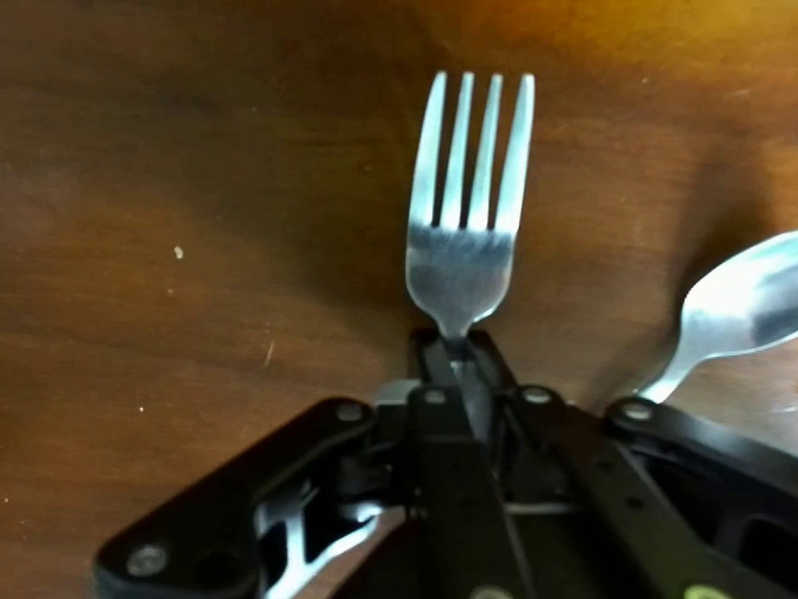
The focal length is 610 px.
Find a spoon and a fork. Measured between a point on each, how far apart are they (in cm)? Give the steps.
Spoon: at (775, 293), depth ≈ 16.6 cm
Fork: at (461, 266), depth ≈ 16.4 cm
Offset across the image ≈ 8.6 cm
Depth offset = 16.6 - 16.4 = 0.2 cm
Total distance = √(offset across the image² + depth offset²) = √(8.6² + 0.2²) = 8.6 cm
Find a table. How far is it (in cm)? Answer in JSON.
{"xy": [56, 208], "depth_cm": 17.4}
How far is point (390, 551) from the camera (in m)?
0.089
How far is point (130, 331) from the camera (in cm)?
18.7
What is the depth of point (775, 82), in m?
0.150
